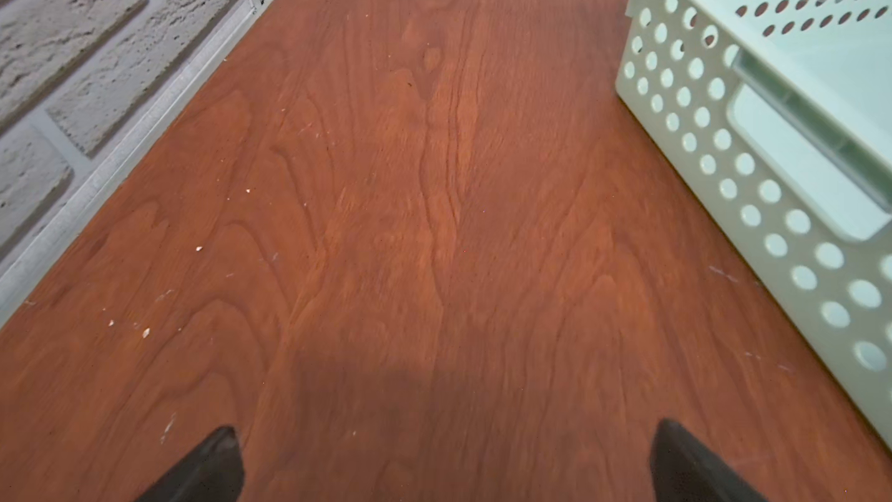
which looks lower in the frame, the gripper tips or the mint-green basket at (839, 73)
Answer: the gripper tips
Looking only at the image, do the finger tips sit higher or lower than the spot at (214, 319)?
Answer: lower
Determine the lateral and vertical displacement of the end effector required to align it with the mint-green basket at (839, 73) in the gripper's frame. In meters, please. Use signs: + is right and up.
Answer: [0.252, 0.031]
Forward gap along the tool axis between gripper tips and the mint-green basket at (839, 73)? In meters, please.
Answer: 0.212
